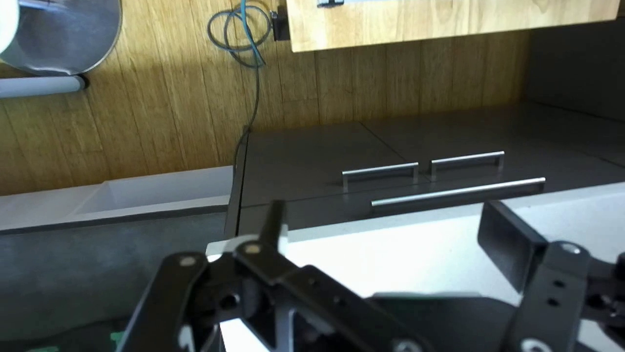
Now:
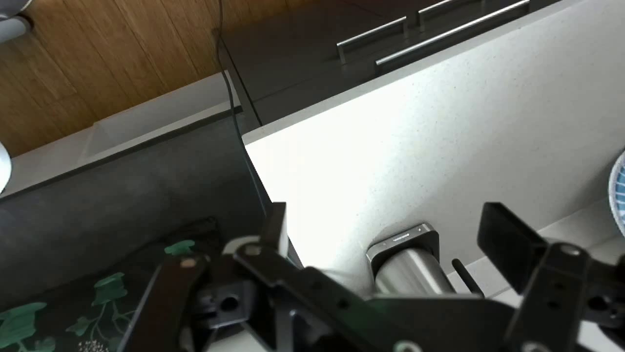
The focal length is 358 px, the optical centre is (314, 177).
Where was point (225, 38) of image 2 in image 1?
[251, 136]
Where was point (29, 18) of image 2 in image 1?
[87, 79]
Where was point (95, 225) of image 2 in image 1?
[52, 287]
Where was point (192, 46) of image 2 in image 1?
[221, 135]
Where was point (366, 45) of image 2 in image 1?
[373, 180]
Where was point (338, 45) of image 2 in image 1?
[343, 173]
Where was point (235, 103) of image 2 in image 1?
[230, 202]
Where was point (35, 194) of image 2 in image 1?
[5, 239]
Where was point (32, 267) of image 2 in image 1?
out of view
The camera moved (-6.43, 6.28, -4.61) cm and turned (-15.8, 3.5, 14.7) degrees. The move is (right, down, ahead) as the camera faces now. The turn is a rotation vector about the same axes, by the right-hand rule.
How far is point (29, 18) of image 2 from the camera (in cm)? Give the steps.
In image 1: (87, 79)
Lens distortion: small
Corrected for the turn = (87, 79) rotated by (15.8, -3.5, -14.7) degrees = (-4, 32)
Parallax in x = -4 - 29 = -33 px
Pixels from centre = -4 - 314 = -318 px
Depth = (focal length · move right - pixels from centre · move ahead) / parallax = (358 · (-6.43) - (-318) · (-4.61)) / (-33) = (-2301.94 - 1465.98) / (-33) = -3767.92 / (-33) = 114.2 cm
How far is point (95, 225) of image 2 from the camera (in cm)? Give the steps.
In image 1: (52, 287)
Lens distortion: small
Corrected for the turn = (52, 287) rotated by (15.8, -3.5, -14.7) degrees = (61, 251)
Parallax in x = 61 - 95 = -34 px
Pixels from centre = 61 - 314 = -253 px
Depth = (focal length · move right - pixels from centre · move ahead) / parallax = (358 · (-6.43) - (-253) · (-4.61)) / (-34) = (-2301.94 - 1166.33) / (-34) = -3468.27 / (-34) = 102.0 cm
